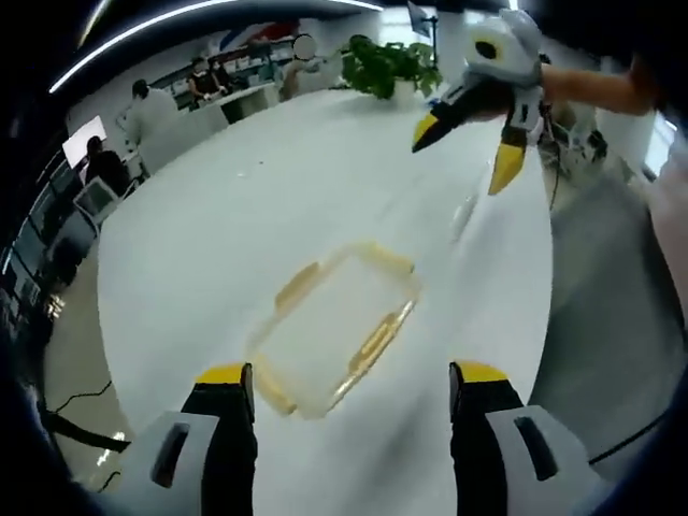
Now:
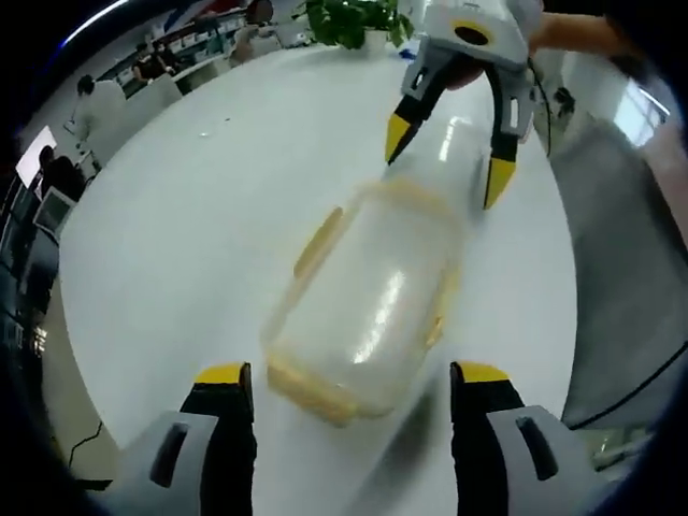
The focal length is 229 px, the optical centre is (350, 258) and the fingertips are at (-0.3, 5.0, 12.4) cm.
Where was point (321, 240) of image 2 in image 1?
[299, 284]
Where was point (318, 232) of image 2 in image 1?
[295, 278]
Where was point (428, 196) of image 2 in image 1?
[396, 259]
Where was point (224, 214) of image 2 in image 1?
[241, 249]
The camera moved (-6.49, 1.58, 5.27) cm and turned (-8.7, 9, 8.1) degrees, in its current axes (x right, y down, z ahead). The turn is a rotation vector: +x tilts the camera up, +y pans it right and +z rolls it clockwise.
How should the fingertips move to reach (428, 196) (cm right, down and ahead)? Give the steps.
Match in image 1: (396, 259)
Lens distortion: small
Without the rotation = (396, 259) rotated by (8.7, -9, -8.1) degrees = (357, 220)
Shift in x = 357 - 428 = -71 px
Pixels from centre = 357 - 350 = 7 px
Depth = (focal length * move right - pixels from centre * move ahead) / shift = (229 * (-6.49) - 7 * 5.27) / (-71) = (-1486.21 - 36.89) / (-71) = -1523.1 / (-71) = 21.5 cm
Right of the camera: about 7.8 cm
Down from the camera: about -6.3 cm
From the fingertips = (right, down, depth) - fingertips = (7.8, -6.3, 21.5) - (-0.3, 5.0, 12.4) = (8.1, -11.3, 9.1) cm
Is that point where the fingertips would close? no
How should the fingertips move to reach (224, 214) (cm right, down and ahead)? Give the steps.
Match in image 1: (241, 249)
Lens distortion: too large to triangulate
Depth by eye: about 20.7 cm
Right of the camera: about -13.1 cm
Down from the camera: about -4.6 cm
From the fingertips = (right, down, depth) - fingertips = (-13.1, -4.6, 20.7) - (-0.3, 5.0, 12.4) = (-12.8, -9.6, 8.3) cm
Is that point where the fingertips would close? no
